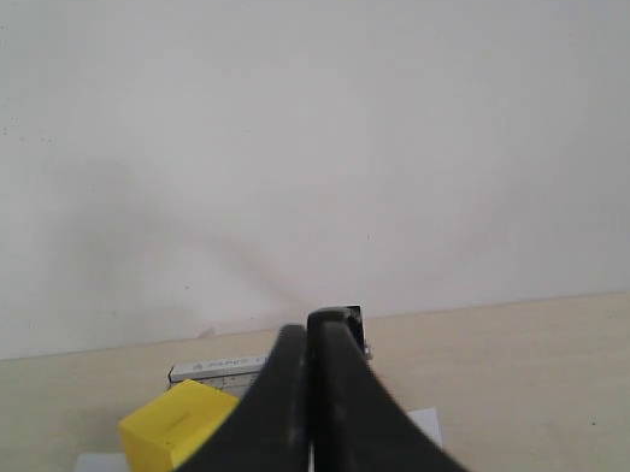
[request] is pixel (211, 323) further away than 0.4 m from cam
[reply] Yes
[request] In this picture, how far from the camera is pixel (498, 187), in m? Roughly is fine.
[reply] Roughly 0.63 m.
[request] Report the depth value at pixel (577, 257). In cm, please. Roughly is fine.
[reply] Depth: 65 cm.
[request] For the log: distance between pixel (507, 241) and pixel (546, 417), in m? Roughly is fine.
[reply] They're about 0.22 m apart.
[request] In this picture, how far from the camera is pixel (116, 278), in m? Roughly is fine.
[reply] Close to 0.70 m.
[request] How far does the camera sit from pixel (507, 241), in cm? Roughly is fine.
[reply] 65 cm from the camera.
